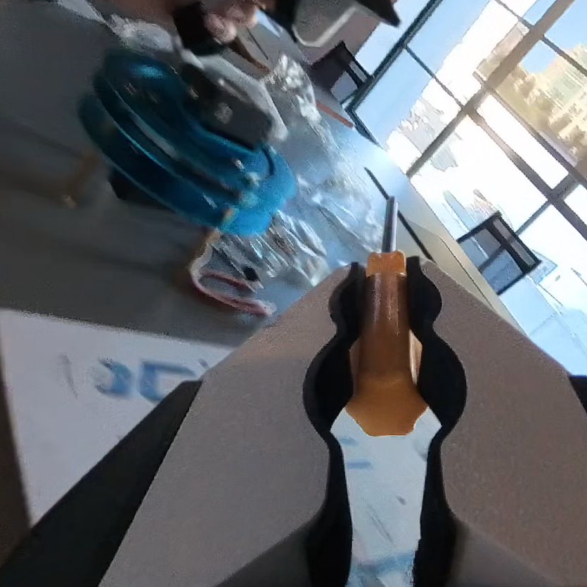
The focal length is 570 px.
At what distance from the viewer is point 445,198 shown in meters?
4.691

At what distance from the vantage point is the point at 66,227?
328 mm

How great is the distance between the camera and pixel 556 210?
12.754ft

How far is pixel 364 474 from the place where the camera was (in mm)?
304

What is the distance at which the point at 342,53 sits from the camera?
144.88 inches

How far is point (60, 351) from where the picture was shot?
26.1 cm

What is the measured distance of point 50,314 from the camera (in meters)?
0.275

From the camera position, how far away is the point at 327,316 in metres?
0.111
